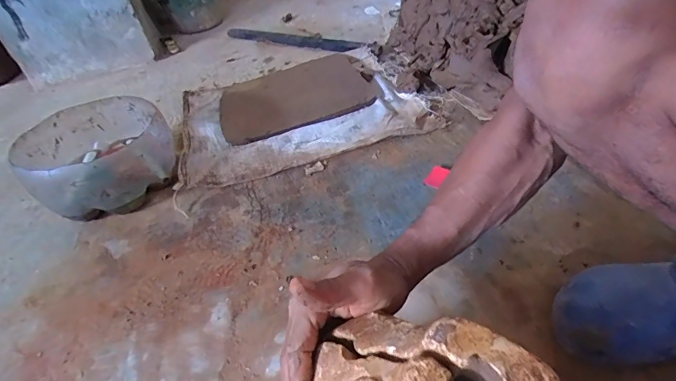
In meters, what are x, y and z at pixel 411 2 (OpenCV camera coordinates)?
(0.182, -0.466, 0.960)

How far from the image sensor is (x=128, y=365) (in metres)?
0.489

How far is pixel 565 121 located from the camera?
9.06 inches

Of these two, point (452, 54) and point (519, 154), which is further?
point (452, 54)

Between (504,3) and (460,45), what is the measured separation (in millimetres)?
138

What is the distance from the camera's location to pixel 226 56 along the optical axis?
117.8cm

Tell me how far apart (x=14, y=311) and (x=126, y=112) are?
0.386m

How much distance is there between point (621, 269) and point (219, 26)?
1.346 meters

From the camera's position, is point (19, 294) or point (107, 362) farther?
point (19, 294)

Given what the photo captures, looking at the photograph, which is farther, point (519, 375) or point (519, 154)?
point (519, 154)

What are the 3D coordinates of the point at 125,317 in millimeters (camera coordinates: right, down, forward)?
(-285, 170, 542)

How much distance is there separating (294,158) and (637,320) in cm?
56.4

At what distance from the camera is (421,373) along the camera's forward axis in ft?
0.590

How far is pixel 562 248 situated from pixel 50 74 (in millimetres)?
1382

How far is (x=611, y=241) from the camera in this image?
533mm

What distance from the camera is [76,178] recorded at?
60.1cm

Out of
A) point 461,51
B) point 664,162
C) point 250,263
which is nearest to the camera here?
point 664,162

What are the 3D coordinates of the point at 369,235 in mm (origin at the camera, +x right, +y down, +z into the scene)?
(49, 68, 598)

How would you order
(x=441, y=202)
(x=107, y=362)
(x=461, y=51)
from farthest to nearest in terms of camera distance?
(x=461, y=51)
(x=107, y=362)
(x=441, y=202)

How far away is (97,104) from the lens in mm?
760

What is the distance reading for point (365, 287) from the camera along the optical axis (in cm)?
29.5

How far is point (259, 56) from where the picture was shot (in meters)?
1.127

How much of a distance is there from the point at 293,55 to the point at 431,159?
0.587 metres
